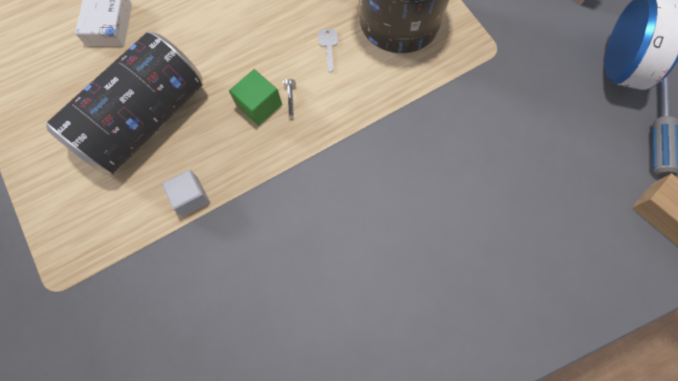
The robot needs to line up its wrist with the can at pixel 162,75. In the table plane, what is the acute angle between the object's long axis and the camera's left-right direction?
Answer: 52 degrees
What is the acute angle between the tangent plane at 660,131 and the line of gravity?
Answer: 24 degrees
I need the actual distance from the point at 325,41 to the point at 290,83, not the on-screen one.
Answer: 63 mm
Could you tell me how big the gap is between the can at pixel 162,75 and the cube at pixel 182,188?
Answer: 40 mm
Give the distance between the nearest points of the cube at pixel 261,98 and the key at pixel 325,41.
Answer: 58 mm
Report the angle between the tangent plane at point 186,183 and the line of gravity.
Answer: 90 degrees
